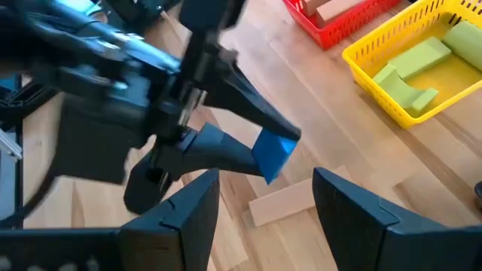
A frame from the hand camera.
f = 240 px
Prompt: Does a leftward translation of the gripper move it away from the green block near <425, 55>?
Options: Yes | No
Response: Yes

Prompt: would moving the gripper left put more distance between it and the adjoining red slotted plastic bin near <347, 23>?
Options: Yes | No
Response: Yes

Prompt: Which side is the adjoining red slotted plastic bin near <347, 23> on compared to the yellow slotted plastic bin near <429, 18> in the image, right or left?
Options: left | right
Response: left

